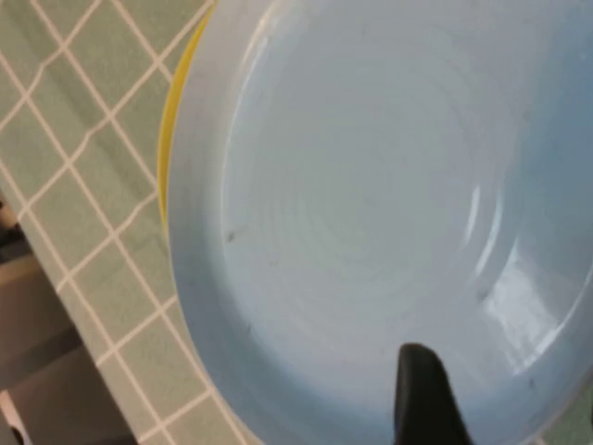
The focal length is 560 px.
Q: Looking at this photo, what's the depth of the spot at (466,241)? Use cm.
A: 20.0
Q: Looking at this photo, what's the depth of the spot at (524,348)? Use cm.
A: 19.4
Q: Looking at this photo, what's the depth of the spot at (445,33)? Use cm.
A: 19.7
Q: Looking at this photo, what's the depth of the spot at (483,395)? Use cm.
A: 20.3
